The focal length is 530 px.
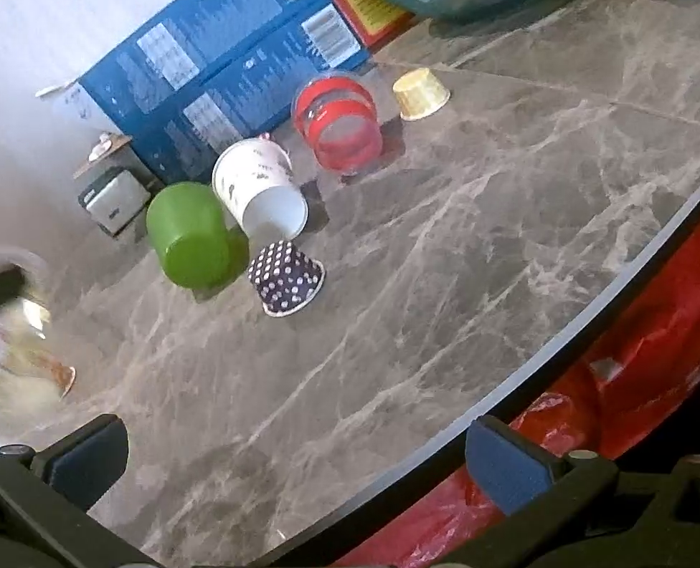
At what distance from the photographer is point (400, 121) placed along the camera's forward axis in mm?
457

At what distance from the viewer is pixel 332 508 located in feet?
0.74

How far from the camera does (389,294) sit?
308 mm

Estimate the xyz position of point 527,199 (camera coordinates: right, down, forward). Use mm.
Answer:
(103, -49, 296)

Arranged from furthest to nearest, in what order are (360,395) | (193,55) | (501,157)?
(193,55)
(501,157)
(360,395)

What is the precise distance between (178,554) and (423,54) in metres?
0.52

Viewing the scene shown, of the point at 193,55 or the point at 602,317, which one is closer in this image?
the point at 602,317

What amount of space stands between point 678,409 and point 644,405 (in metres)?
0.12

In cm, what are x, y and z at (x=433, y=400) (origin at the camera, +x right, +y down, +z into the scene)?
(3.9, 5.3, 23.9)

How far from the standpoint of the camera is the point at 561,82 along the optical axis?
360 millimetres

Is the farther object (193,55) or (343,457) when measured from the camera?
(193,55)

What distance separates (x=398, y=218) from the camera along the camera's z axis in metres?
0.35

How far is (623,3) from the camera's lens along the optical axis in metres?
0.39

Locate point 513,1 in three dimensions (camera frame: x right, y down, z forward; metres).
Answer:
(0.178, -0.296, 0.489)

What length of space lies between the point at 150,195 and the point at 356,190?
448mm

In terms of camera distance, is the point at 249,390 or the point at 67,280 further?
the point at 67,280

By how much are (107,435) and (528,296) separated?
20.0 cm

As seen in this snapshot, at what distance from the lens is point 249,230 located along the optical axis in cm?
39.6

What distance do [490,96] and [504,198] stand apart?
0.14m

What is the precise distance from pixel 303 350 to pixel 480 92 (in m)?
0.26

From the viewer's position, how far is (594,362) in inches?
15.21

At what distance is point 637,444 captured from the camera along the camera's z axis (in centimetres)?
51.4

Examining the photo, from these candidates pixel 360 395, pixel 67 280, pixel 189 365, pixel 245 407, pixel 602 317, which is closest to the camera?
pixel 602 317
